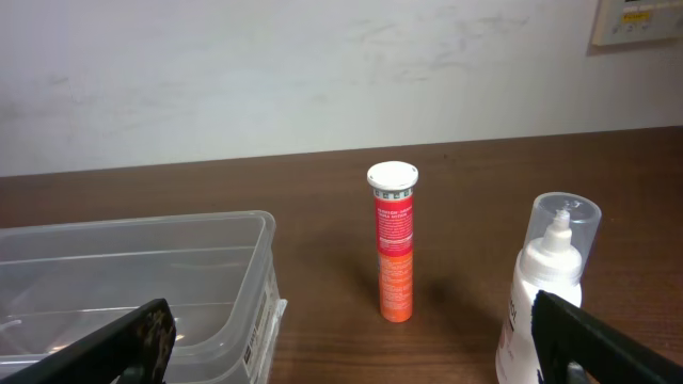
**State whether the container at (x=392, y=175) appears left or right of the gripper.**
right

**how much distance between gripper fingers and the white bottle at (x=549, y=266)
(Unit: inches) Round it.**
about 5in

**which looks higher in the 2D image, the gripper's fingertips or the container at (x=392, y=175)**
the container at (x=392, y=175)

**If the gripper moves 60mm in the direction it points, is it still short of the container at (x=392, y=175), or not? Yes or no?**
yes

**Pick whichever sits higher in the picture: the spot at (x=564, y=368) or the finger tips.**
the finger tips

